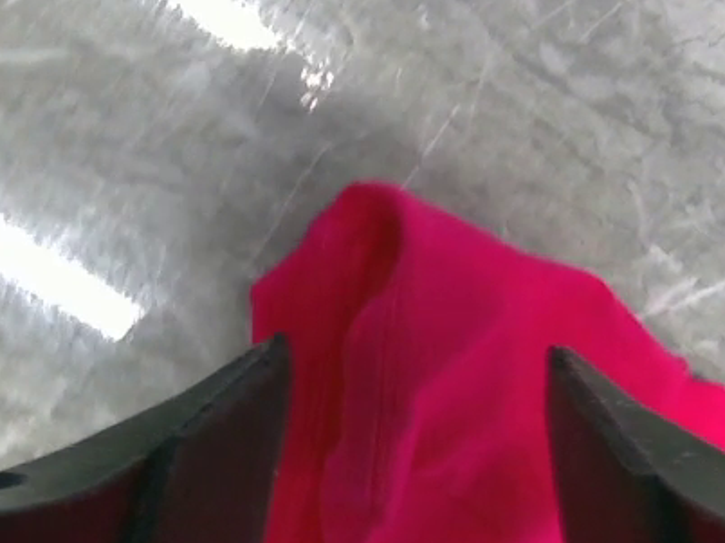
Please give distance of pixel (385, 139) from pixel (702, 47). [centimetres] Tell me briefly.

The actual distance between pixel (385, 139) and pixel (702, 47) is close to 9.5 cm.

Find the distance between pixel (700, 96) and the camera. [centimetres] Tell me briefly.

Relative to the camera, pixel (700, 96) sits at a depth of 19.2 cm.

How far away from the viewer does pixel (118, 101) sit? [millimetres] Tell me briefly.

The range from the camera to pixel (118, 101) is 170 mm.

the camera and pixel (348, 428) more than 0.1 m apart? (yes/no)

yes

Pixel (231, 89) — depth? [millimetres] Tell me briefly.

The depth of pixel (231, 89) is 173 mm.

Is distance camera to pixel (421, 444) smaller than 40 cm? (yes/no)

yes

